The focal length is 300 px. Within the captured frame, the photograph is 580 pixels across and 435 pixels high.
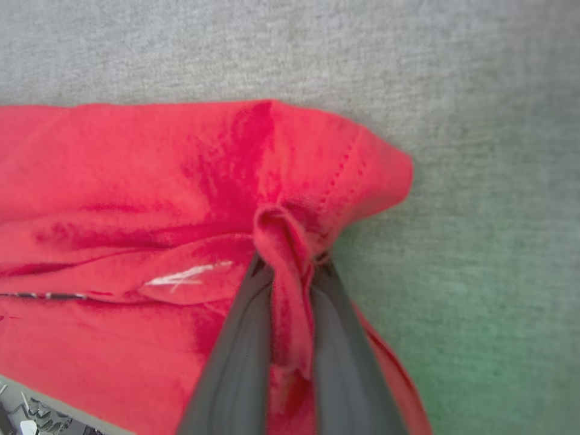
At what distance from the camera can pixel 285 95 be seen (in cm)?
8.8

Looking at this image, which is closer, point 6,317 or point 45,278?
point 45,278

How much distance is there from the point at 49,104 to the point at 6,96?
0.034m

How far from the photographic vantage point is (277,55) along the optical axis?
0.087m

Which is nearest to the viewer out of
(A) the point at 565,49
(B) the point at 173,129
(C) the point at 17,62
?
(A) the point at 565,49

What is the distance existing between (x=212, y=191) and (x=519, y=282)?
92 millimetres

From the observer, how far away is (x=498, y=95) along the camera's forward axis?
7.2 centimetres

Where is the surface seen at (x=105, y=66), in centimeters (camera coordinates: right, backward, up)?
(-6.9, -10.8, 5.7)

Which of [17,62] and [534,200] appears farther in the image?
[17,62]

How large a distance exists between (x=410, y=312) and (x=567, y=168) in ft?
0.178

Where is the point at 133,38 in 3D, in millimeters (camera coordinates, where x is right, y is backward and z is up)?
(-56, -103, 64)

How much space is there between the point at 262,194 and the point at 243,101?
0.029 m

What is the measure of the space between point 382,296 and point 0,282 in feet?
0.607

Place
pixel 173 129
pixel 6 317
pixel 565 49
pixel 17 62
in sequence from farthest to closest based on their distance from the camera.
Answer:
pixel 6 317
pixel 17 62
pixel 173 129
pixel 565 49

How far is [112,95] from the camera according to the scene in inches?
4.26

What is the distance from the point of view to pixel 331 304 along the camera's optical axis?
0.072 m

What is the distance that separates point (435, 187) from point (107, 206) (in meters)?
0.114

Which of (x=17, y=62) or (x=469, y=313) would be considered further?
(x=17, y=62)

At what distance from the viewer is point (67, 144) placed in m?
0.108

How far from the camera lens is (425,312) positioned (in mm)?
86

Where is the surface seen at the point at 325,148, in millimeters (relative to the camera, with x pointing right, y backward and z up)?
(9, -78, 18)

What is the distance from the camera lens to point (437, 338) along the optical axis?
87mm

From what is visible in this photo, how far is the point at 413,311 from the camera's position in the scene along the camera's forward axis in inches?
3.45
